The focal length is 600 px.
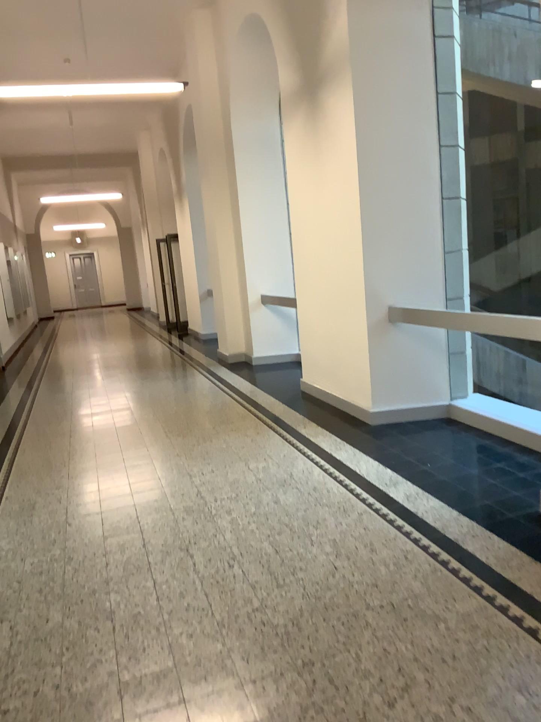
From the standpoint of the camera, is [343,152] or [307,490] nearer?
[307,490]

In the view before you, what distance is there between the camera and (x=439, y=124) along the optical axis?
452 centimetres

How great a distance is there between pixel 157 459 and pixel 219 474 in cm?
65

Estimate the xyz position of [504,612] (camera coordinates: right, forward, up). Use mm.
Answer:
(908, 2342, -986)

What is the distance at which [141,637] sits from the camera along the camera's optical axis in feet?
7.79

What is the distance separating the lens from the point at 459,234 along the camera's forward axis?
15.6ft

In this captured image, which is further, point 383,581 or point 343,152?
point 343,152

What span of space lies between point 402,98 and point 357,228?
1006 mm

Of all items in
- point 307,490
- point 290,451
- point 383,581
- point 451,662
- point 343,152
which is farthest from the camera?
point 343,152

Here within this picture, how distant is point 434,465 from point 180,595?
6.41ft

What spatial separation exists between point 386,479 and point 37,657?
2.20 metres

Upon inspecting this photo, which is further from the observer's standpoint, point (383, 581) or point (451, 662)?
point (383, 581)

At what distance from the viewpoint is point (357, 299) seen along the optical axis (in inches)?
188

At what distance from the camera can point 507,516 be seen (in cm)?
309

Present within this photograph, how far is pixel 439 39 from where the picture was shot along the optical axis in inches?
174

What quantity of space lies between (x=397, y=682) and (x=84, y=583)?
155 cm

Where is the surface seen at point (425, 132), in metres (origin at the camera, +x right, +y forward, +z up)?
(1.17, 4.55, 1.71)

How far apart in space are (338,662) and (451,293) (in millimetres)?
3331

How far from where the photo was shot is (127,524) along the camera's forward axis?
3443 millimetres

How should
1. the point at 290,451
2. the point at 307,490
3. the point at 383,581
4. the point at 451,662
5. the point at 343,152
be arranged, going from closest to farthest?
the point at 451,662 < the point at 383,581 < the point at 307,490 < the point at 290,451 < the point at 343,152

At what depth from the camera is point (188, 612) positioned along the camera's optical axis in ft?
8.25

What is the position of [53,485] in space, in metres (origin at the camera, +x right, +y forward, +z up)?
(-1.54, 4.23, -0.89)

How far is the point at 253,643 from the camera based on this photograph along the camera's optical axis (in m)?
2.27
